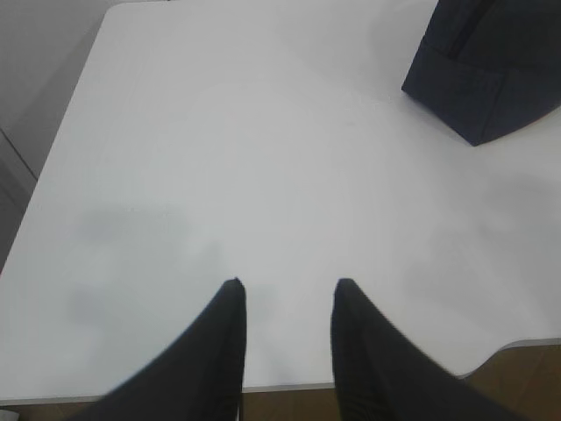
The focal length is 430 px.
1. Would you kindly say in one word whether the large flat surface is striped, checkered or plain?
Plain
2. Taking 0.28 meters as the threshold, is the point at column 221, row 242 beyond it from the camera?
Yes
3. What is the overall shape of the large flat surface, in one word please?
Rectangular
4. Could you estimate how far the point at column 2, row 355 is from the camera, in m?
Close to 0.359 meters.
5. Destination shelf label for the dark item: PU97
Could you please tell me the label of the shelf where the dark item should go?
The dark item should go to the shelf labelled PU97.
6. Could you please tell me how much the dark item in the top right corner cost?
I'm sorry, but I can't tell its price from the photo.
